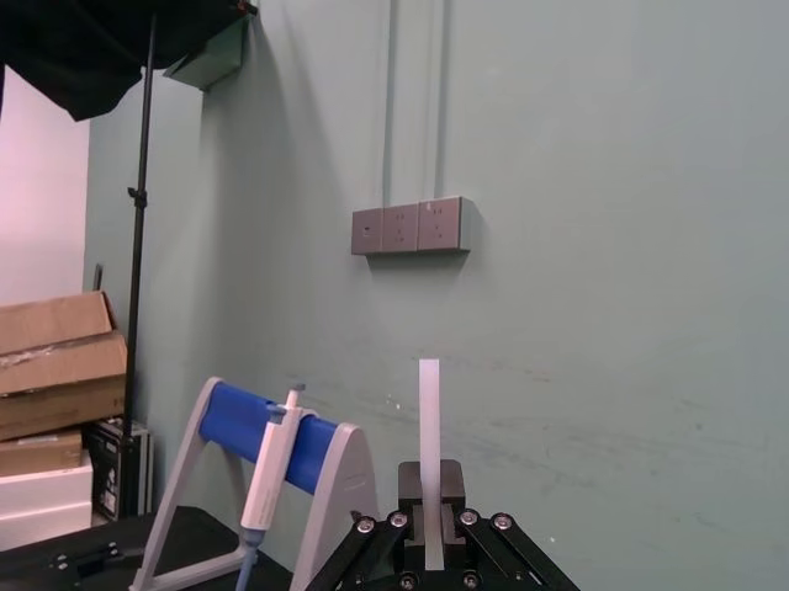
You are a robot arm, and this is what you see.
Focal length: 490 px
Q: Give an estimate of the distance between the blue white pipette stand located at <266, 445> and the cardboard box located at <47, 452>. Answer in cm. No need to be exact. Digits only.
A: 145
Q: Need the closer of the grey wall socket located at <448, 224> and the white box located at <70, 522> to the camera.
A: grey wall socket
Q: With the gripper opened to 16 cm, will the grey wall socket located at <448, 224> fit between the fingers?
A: Yes
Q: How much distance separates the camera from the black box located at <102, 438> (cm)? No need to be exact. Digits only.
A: 163
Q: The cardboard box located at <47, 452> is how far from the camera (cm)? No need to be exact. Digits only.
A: 151
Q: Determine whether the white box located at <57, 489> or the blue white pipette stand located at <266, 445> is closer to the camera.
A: blue white pipette stand
